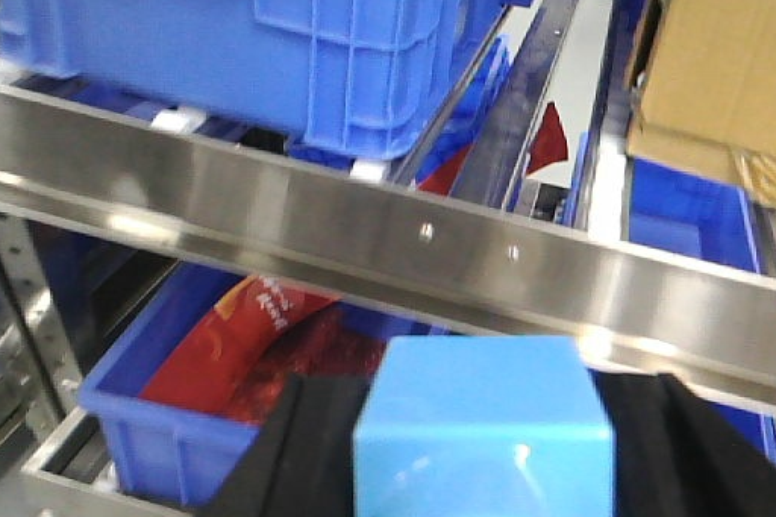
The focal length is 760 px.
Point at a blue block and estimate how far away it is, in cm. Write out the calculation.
Location: (485, 444)
Opposite edges: (356, 475), (613, 475)
Size in pixels = 613 − 356 = 257 px
Physical size ≈ 3.1 cm
Depth = focal length × physical size / size in pixels = 760 × 3.1 / 257 = 9.2 cm
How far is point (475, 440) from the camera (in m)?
0.090
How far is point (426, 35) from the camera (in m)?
0.520
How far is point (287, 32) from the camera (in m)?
0.503
